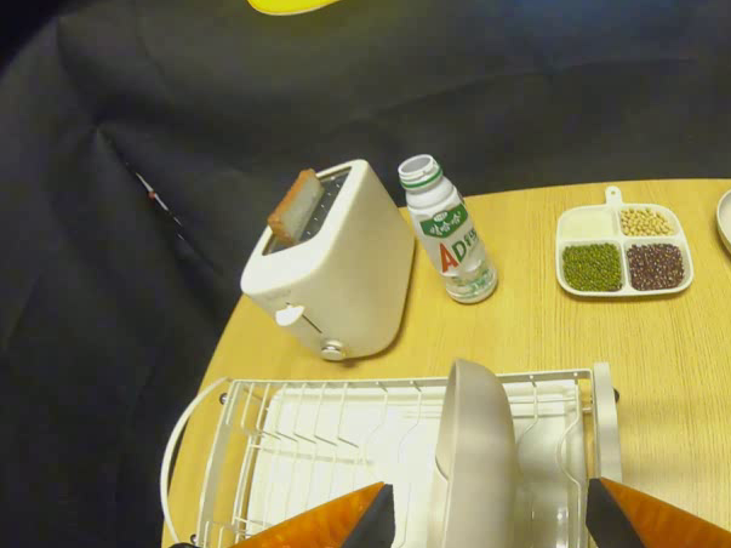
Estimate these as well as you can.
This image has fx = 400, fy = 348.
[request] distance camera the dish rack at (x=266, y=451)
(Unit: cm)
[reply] ~43.2cm
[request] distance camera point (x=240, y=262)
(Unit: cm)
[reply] ~92.3cm
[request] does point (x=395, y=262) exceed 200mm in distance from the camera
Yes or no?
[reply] yes
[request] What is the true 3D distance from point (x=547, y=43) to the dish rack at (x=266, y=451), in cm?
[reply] ~74.8cm
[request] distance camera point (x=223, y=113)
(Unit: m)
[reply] ~0.643m
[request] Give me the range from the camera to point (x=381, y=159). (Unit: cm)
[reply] ~68.7cm
